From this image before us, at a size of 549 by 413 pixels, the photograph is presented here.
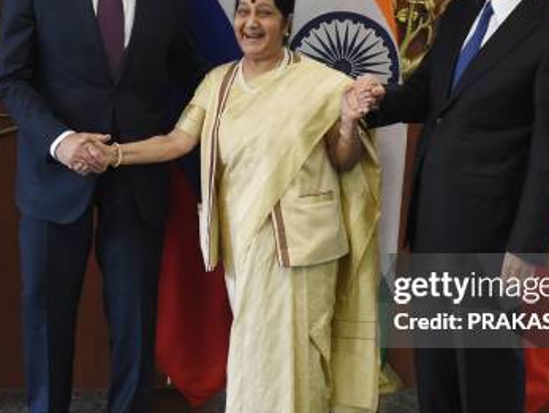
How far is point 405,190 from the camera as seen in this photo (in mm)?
4085

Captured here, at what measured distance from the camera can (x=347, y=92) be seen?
2.81m

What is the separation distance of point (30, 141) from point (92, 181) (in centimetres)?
18

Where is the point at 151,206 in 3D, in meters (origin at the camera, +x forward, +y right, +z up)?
(3.10, -0.32, 0.00)

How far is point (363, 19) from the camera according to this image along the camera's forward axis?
3.46 meters

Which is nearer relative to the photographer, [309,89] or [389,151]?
[309,89]

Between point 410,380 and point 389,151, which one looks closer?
point 389,151

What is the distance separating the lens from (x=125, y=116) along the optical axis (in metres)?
3.03

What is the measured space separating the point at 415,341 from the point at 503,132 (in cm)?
56

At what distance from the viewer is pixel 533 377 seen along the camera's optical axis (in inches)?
139

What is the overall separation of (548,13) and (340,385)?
3.60 feet

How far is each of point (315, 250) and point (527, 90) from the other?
2.06ft

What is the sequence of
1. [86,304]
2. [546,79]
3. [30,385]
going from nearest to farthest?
[546,79]
[30,385]
[86,304]

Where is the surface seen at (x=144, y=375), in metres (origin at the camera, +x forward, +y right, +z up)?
(3.17, -0.34, -0.44)

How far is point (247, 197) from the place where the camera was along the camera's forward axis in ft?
9.60

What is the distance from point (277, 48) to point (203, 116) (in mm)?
260

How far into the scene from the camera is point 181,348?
3486mm

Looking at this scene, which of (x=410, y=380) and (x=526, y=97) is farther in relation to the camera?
(x=410, y=380)

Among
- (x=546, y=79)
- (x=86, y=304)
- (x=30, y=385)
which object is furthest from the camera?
(x=86, y=304)

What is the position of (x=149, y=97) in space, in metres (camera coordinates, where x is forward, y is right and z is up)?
(3.08, -0.32, 0.28)

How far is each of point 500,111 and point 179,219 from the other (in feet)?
3.60

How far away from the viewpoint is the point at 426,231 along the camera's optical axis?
2.86 meters

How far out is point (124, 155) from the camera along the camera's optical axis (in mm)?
2957
